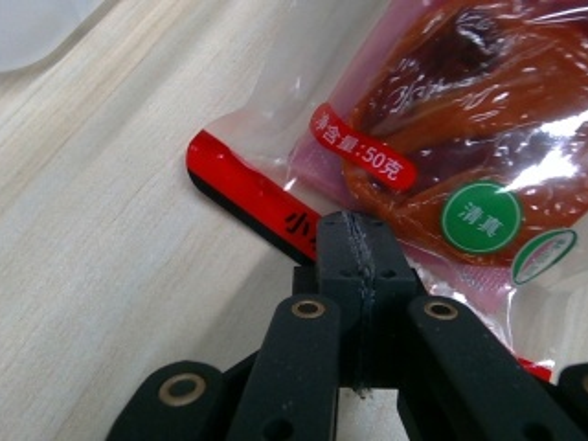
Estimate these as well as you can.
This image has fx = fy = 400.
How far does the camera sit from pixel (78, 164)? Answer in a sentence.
Pixel (78, 164) is at a depth of 11.6cm.
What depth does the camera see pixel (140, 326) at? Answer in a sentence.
The picture puts pixel (140, 326) at a depth of 10.4cm.
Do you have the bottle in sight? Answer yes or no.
No.
